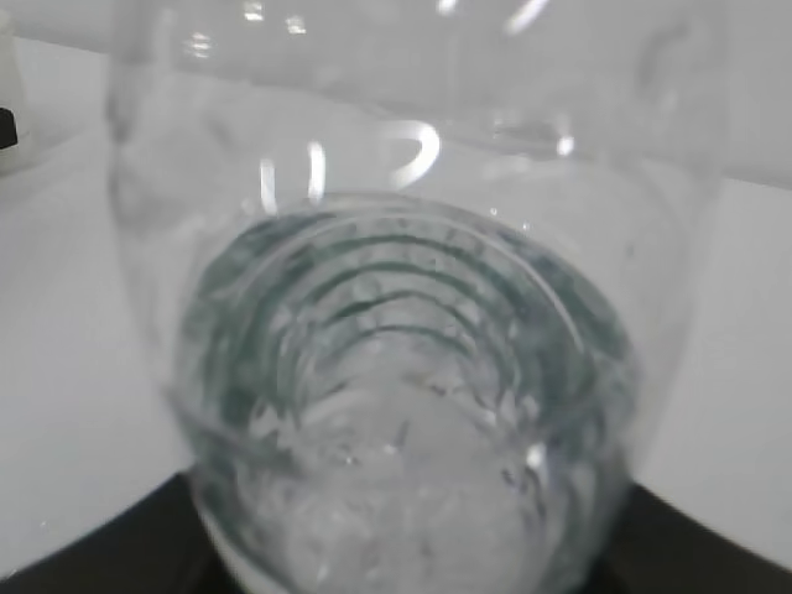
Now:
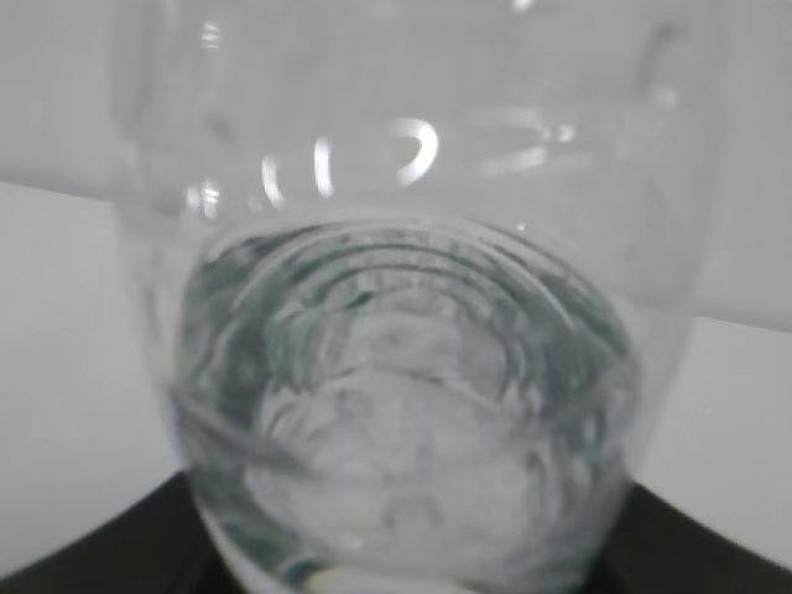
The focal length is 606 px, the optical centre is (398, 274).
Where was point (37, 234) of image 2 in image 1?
[95, 102]
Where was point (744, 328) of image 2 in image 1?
out of view
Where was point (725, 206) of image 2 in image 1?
out of view
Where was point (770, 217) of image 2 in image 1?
out of view
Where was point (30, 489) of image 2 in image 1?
[84, 343]
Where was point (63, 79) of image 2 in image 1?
out of view
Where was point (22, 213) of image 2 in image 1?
[80, 82]
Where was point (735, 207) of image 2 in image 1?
out of view
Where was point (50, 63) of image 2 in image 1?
out of view
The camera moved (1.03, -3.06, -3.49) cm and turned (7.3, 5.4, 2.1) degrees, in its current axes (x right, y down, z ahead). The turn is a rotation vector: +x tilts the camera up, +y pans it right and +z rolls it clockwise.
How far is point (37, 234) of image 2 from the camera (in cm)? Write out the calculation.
Same point in image 1: (95, 102)
Lens distortion: small
Corrected for the turn = (95, 102) rotated by (-7.3, -5.4, -2.1) degrees = (24, 189)
Shift in y = 189 − 234 = -45 px
Pixels from centre = 189 − 274 = -85 px
Depth = (focal length × move down − pixels from centre × move ahead) / shift = (606 × (-3.06) − (-85) × (-3.49)) / (-45) = (-1854.36 − 296.65) / (-45) = -2151.01 / (-45) = 47.8 cm
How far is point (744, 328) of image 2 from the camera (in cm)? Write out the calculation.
Same point in image 1: out of view, so can't triangulate
Depth by eye ≈ 43.5 cm
